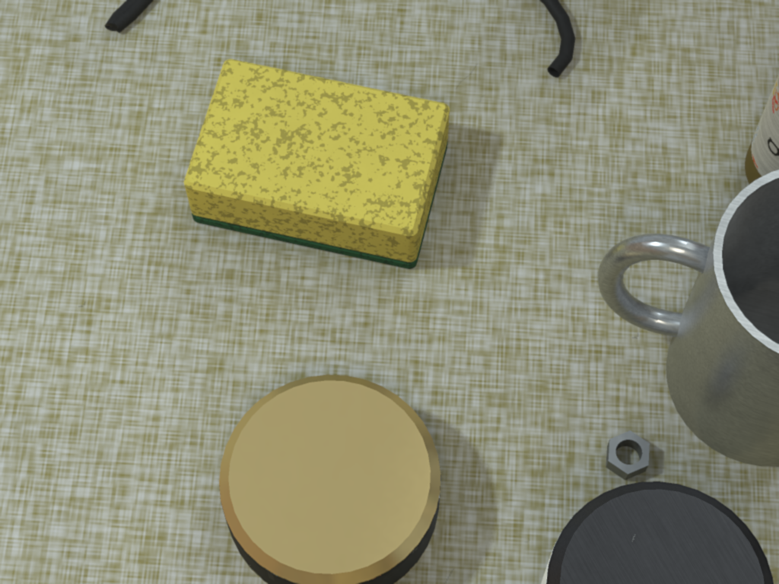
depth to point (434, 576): 24.6 in.
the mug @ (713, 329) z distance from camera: 22.7 in.
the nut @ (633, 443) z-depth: 25.3 in.
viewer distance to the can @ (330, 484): 23.8 in.
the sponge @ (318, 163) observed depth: 26.1 in.
